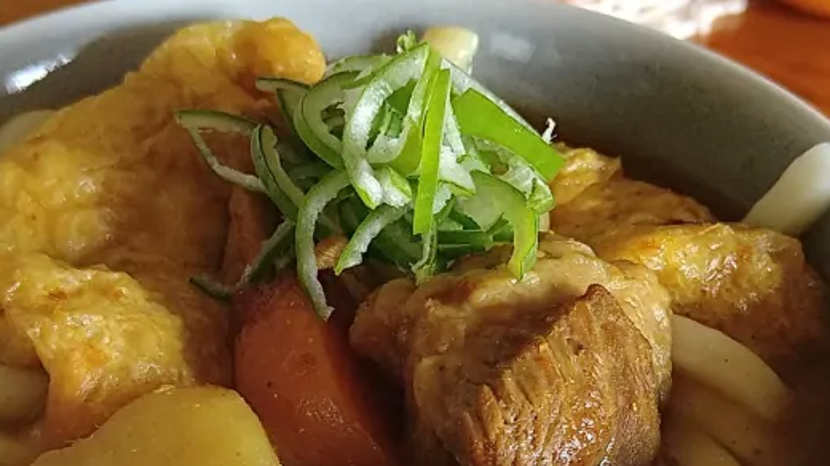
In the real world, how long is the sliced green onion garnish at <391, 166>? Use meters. 0.036
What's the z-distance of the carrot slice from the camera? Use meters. 0.230
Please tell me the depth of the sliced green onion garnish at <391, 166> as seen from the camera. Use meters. 0.233
